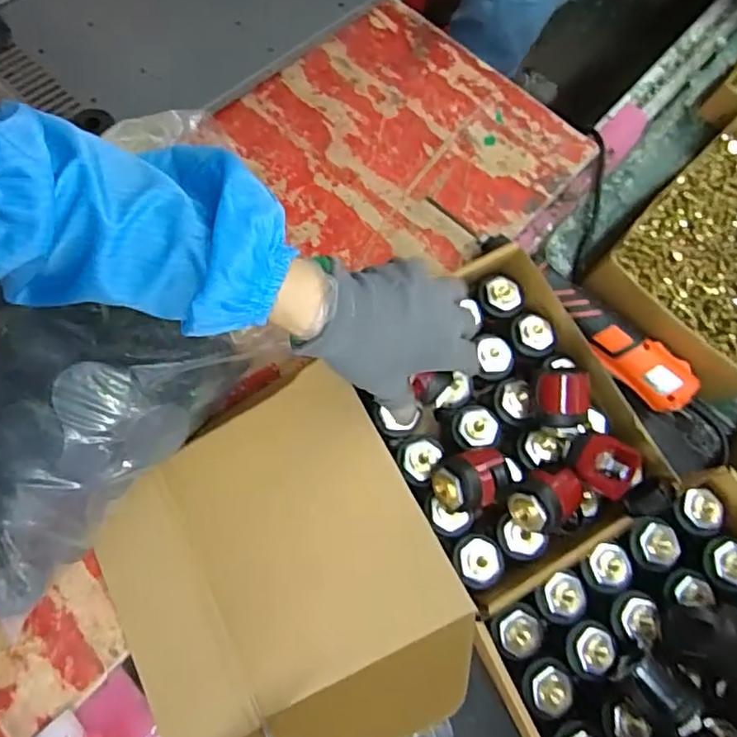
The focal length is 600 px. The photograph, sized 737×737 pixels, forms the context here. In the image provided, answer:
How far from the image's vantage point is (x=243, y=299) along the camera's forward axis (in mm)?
335

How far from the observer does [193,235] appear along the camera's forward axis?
33.2 cm

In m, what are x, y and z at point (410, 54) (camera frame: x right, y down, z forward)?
(0.047, -0.366, 0.680)

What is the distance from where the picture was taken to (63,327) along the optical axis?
395 mm

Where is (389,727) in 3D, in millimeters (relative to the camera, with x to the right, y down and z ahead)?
(13, 236, 414)

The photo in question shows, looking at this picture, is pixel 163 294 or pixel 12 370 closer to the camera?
pixel 163 294

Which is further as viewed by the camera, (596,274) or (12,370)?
(596,274)

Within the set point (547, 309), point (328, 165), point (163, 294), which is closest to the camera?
point (163, 294)

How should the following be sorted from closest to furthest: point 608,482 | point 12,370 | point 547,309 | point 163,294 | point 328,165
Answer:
point 163,294
point 12,370
point 608,482
point 547,309
point 328,165

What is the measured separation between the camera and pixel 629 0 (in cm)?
182.0

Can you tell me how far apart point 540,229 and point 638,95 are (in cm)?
23.2

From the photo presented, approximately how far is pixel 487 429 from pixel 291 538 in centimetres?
18.9

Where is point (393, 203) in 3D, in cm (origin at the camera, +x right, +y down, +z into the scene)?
(2.4, -17.3, 62.0)

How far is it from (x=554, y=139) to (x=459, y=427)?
0.36 meters

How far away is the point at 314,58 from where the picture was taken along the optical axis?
2.170ft

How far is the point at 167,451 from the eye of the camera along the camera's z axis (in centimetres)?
42.8

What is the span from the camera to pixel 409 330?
15.18 inches

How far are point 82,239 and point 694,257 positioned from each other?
58.2cm

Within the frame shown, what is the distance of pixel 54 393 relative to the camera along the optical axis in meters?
0.39

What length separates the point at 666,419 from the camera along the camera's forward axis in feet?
1.98

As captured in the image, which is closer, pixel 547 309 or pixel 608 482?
pixel 608 482

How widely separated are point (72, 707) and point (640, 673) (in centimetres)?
42.8

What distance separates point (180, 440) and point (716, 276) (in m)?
0.55
